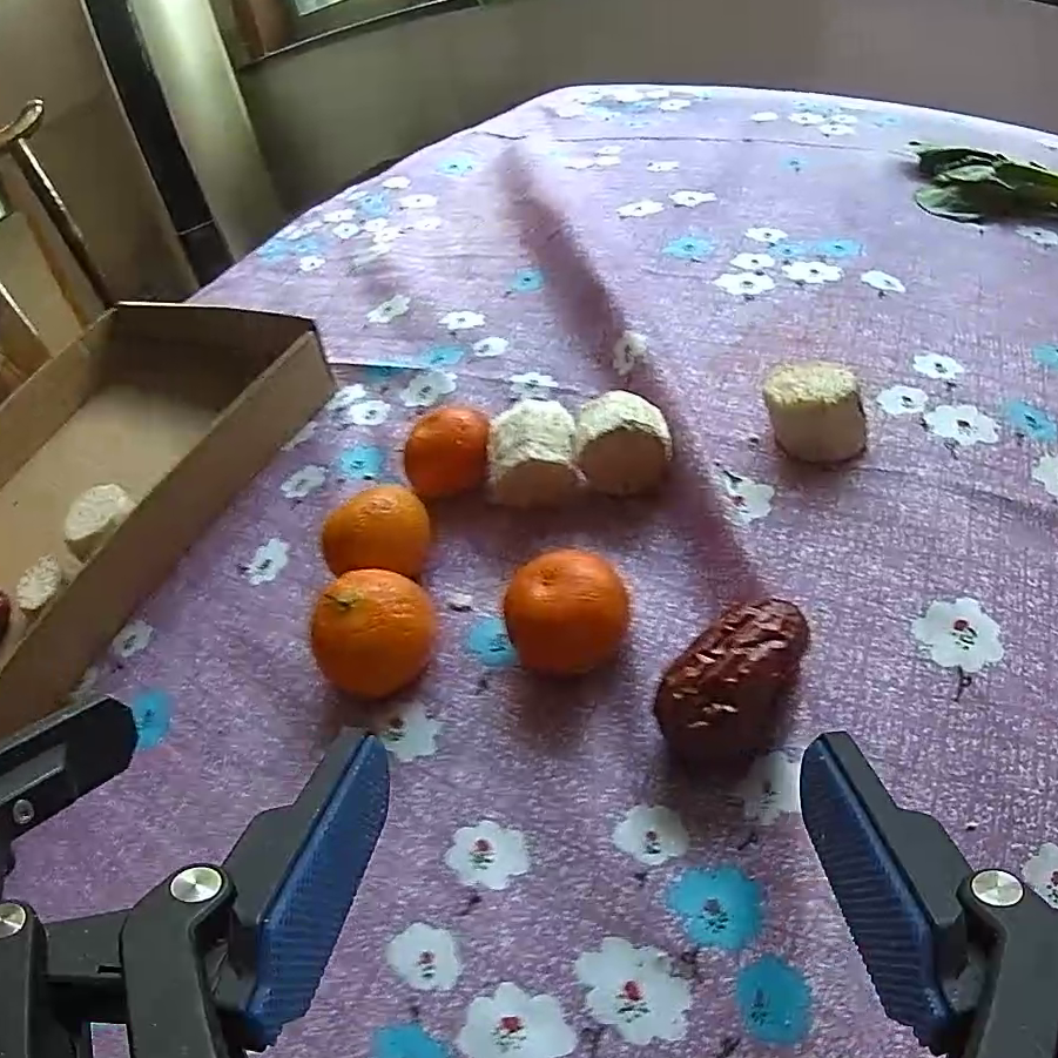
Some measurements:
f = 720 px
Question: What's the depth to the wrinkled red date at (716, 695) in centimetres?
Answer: 15.8 cm.

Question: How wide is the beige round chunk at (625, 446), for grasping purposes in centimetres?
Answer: 3.0 cm.

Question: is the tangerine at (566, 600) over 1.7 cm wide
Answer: Yes.

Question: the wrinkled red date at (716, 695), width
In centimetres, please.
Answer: 2.6 cm.

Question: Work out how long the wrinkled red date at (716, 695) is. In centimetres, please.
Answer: 4.2 cm.

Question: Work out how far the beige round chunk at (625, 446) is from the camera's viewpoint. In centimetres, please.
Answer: 22.3 cm.

